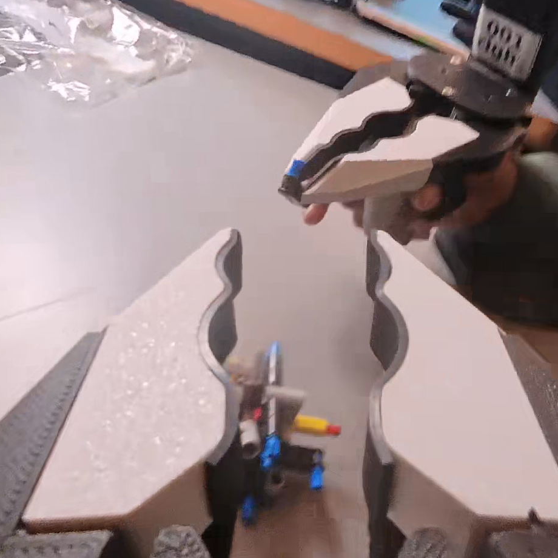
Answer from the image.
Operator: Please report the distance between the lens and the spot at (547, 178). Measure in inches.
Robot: The camera is separated from the spot at (547, 178) by 13.1 inches.
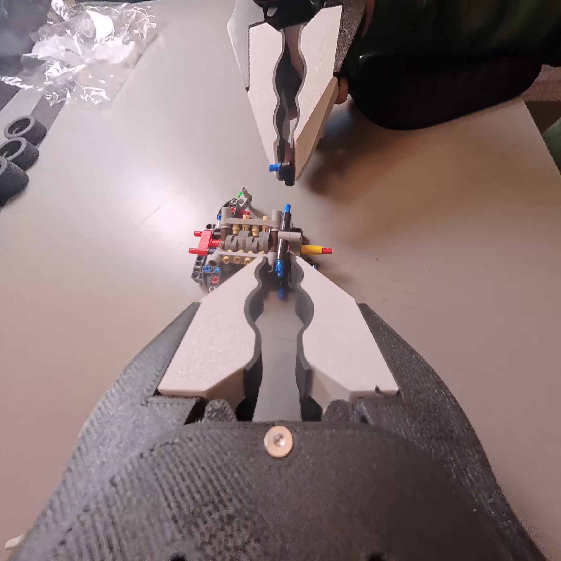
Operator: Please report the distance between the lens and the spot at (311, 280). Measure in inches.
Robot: The camera is separated from the spot at (311, 280) by 4.3 inches.
